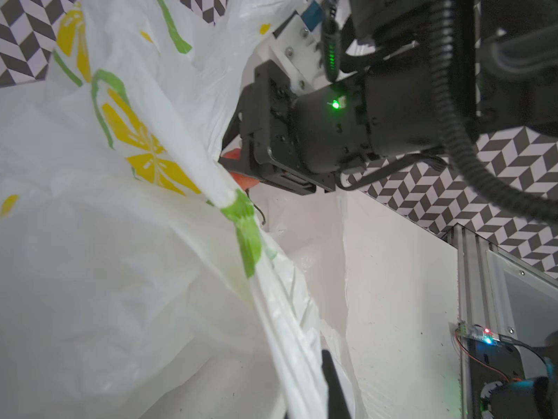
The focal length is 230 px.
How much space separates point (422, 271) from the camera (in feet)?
1.099

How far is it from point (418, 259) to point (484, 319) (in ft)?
0.385

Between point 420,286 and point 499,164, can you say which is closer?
point 420,286

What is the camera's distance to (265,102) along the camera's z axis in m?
0.160

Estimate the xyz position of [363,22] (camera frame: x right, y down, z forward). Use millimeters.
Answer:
(46, -93, 127)

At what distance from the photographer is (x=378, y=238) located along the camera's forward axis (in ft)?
1.178

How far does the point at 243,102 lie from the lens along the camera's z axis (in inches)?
6.83

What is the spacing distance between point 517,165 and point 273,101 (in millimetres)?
436

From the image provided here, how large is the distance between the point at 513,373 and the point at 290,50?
1.360ft

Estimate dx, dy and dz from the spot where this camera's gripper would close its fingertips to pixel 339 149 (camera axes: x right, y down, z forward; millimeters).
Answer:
(32, -95, 70)

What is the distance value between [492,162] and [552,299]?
258 millimetres

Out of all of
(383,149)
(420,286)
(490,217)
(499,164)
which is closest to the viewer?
(383,149)

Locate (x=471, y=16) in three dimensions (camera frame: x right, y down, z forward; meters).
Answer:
(0.085, -0.080, 0.099)

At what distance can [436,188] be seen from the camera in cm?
42.7

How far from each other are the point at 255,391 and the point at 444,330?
0.250 m

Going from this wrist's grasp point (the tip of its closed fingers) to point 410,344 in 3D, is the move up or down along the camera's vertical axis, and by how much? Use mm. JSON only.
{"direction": "down", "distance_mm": 95}

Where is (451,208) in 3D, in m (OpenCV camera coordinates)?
(0.346, -0.002, 0.431)

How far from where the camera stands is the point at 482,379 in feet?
0.760

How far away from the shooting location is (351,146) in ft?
0.506

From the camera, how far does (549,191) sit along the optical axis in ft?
1.113

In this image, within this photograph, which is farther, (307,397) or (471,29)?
(471,29)

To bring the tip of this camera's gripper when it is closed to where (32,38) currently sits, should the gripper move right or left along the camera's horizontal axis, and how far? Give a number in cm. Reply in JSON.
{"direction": "left", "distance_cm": 35.8}

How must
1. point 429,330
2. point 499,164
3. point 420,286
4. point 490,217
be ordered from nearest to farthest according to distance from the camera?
point 429,330 < point 420,286 < point 499,164 < point 490,217

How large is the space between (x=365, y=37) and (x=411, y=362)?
11.59 inches

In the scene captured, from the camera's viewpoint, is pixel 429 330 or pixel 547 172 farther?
pixel 547 172

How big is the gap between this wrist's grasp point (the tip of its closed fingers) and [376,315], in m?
0.223

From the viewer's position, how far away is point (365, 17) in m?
0.124
